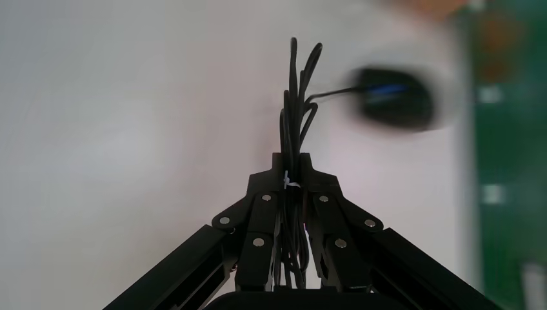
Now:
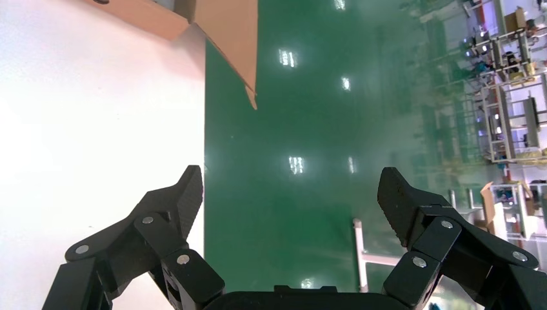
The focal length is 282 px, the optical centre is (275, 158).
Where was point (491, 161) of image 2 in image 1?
out of view
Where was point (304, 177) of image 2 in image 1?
hidden
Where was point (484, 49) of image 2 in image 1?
out of view
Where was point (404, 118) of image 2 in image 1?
out of view
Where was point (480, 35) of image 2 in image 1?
out of view
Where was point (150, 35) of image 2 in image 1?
[409, 19]
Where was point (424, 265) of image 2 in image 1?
on the gripper
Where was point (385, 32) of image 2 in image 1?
out of view
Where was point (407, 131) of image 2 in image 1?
out of view
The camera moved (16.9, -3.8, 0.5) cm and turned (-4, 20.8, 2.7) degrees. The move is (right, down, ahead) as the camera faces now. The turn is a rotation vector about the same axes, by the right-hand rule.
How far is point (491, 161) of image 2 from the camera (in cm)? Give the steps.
Same point in image 1: out of view, so can't triangulate
Depth by eye ~ 403.1 cm
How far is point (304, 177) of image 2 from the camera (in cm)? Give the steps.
Same point in image 1: hidden, so can't triangulate
Depth by eye ~ 148.1 cm
